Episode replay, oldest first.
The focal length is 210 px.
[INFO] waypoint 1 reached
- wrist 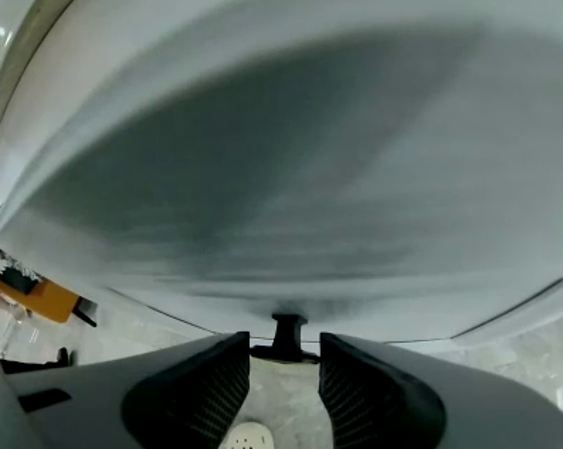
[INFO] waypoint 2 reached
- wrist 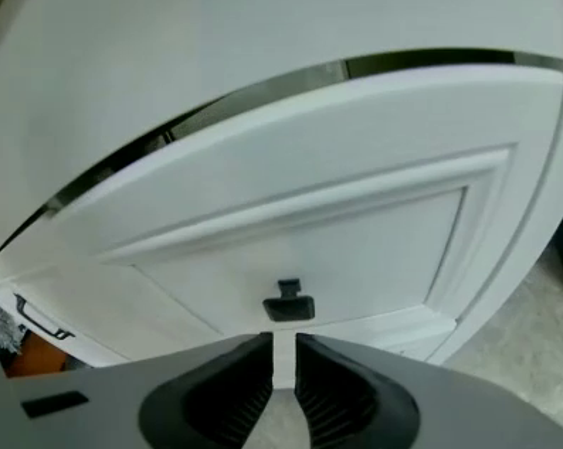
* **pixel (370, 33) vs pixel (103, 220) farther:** pixel (103, 220)
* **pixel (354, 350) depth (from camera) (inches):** 3.4
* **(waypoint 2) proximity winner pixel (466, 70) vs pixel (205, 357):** pixel (466, 70)
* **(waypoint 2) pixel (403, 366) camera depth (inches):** 2.7
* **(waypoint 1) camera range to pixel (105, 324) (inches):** 31.9
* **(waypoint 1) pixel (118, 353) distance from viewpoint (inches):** 27.5
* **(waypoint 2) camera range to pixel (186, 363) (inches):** 2.9
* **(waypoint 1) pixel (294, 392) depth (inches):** 18.8
